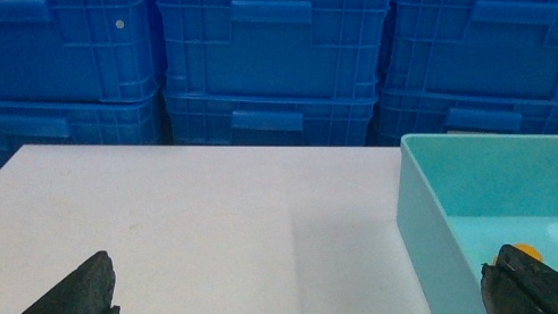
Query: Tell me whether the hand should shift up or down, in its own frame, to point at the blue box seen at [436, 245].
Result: Down
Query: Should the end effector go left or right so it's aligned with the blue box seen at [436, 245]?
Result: Right
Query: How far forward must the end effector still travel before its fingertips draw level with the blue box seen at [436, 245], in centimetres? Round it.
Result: Around 20 cm
